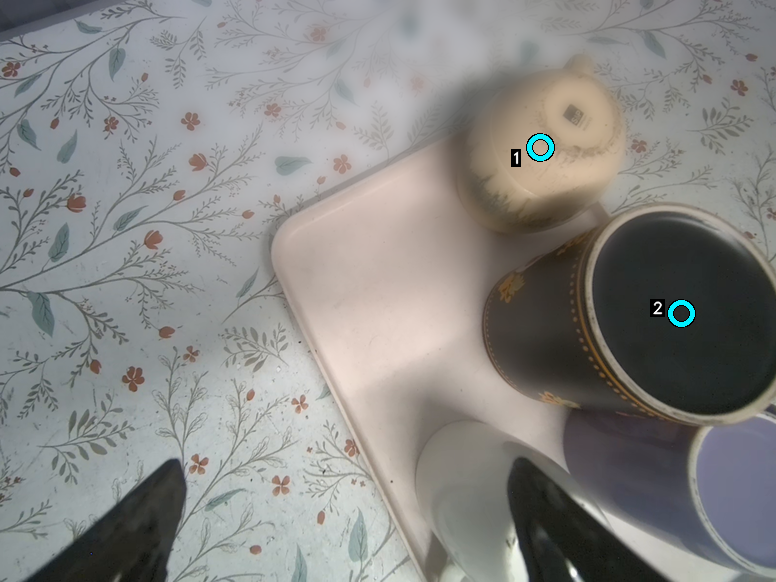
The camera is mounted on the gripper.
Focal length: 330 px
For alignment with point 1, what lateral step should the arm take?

Right by 12.0 centimeters

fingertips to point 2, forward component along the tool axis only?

Roughly 7.3 centimeters

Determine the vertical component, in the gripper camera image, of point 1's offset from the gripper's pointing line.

Up by 7.1 centimeters

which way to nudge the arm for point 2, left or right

Right

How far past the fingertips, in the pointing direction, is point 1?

Roughly 15.4 centimeters

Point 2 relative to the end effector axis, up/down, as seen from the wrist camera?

Up by 0.8 centimeters

